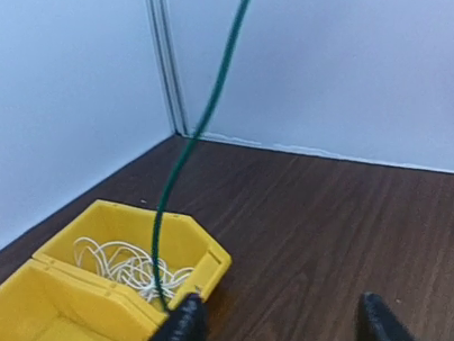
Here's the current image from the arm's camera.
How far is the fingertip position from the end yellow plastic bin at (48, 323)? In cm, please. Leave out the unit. 38.2
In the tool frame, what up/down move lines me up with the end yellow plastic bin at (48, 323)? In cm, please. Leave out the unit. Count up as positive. -25.3
